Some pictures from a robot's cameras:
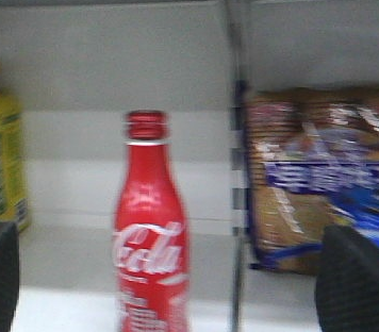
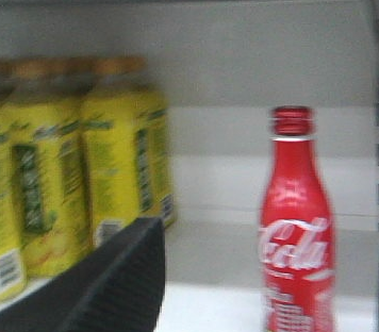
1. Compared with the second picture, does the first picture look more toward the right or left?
right
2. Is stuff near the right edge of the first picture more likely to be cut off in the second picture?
yes
